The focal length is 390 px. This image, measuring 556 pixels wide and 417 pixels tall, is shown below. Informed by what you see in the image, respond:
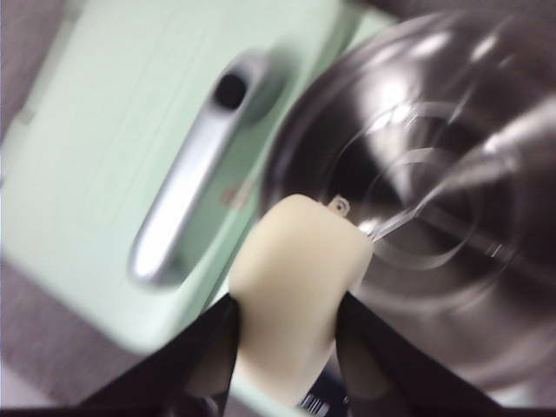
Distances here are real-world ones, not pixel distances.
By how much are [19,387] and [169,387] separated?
41.7cm

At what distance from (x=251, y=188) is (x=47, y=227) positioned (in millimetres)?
145

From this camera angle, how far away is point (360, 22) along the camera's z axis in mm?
220

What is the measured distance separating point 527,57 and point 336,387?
214 mm

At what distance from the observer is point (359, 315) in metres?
0.10

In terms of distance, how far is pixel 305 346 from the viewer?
0.11 m

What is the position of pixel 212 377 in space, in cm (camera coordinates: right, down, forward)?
(-1.7, 4.0, 9.2)

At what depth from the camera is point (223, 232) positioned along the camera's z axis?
242 mm

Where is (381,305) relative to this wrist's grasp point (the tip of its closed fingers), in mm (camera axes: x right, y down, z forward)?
(52, 24, 90)

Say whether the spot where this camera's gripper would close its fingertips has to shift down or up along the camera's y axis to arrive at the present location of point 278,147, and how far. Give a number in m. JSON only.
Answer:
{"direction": "up", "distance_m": 0.059}

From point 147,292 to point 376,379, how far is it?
202mm

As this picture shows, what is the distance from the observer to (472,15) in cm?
16.0

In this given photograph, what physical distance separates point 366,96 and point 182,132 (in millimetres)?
113

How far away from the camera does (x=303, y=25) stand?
0.22m

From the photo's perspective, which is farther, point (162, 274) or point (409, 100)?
point (162, 274)

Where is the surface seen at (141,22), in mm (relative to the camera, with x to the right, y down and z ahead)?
(-89, -115, 244)

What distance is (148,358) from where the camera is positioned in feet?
0.27

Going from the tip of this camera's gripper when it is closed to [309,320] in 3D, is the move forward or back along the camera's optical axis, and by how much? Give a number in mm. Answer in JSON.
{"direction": "back", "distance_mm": 17}

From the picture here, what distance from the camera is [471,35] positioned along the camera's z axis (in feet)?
0.54

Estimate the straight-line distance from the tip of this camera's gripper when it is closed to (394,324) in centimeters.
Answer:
10.9

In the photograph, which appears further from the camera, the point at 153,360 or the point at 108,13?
the point at 108,13

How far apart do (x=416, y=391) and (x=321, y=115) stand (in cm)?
14.0

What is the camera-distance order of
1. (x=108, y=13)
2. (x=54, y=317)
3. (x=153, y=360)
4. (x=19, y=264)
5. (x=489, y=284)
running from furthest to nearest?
(x=54, y=317), (x=19, y=264), (x=108, y=13), (x=489, y=284), (x=153, y=360)

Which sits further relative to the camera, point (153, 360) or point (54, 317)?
point (54, 317)

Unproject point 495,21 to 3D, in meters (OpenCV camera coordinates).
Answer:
(0.085, -0.076, 0.159)

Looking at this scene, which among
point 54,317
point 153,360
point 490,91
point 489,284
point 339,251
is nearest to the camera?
point 153,360

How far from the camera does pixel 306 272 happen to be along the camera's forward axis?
4.28 inches
